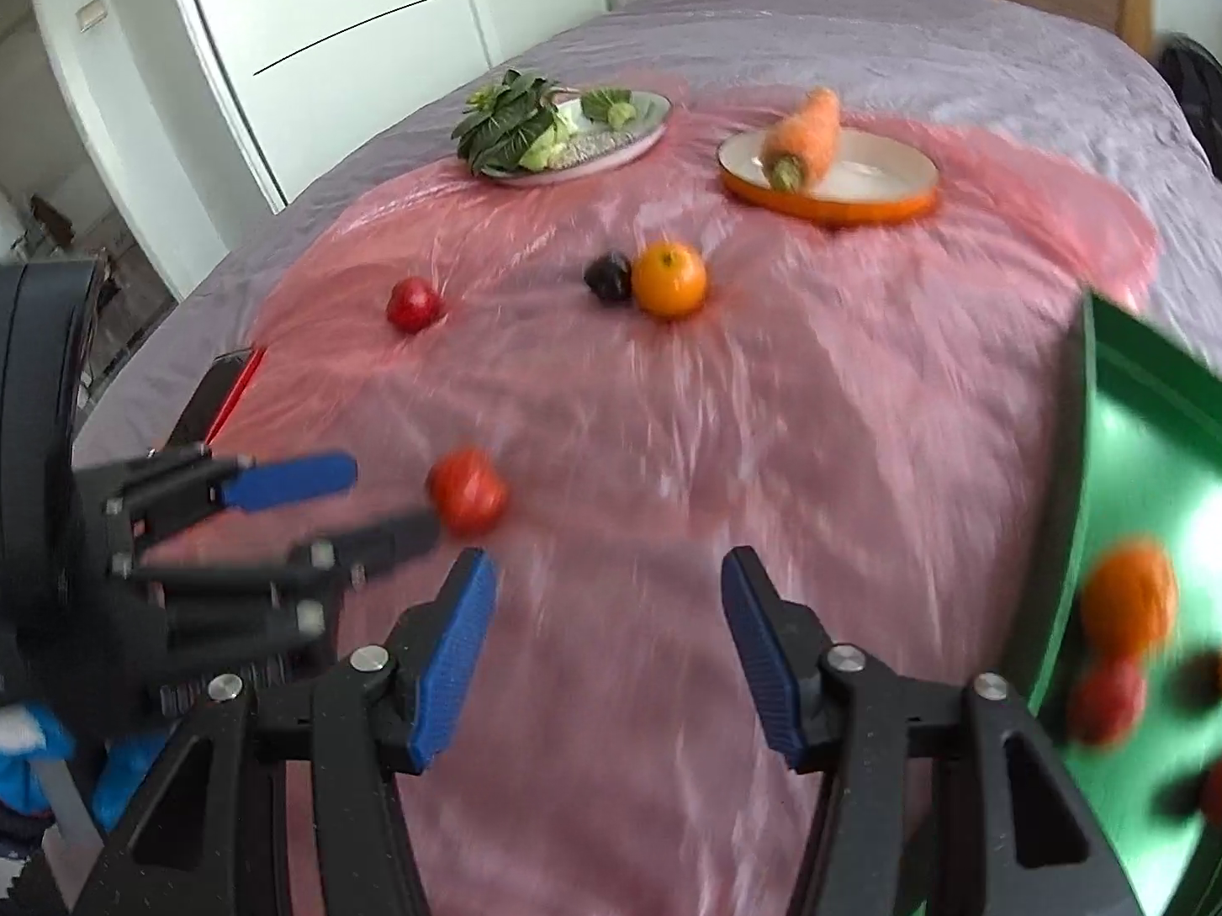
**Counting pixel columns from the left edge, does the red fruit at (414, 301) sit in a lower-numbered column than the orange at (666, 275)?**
yes

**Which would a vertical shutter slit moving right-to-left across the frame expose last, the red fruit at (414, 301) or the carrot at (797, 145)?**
the red fruit

